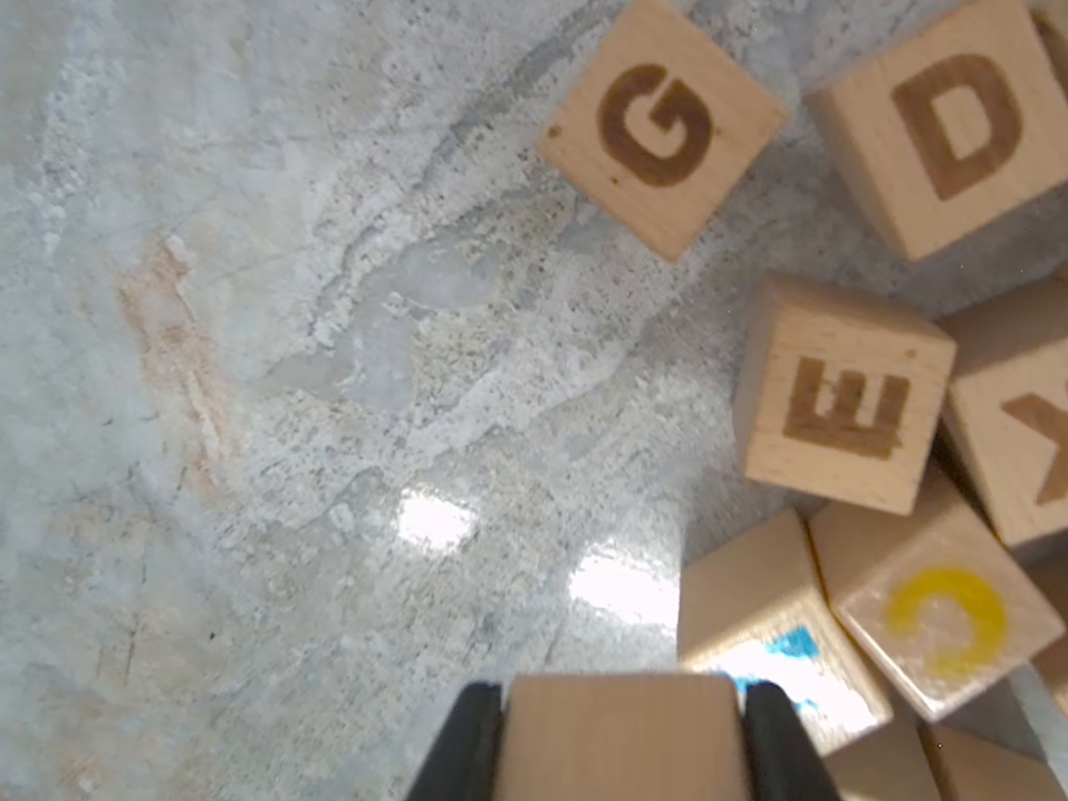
I need the width of the wooden block located at (664, 122).
Answer: 1.1 inches
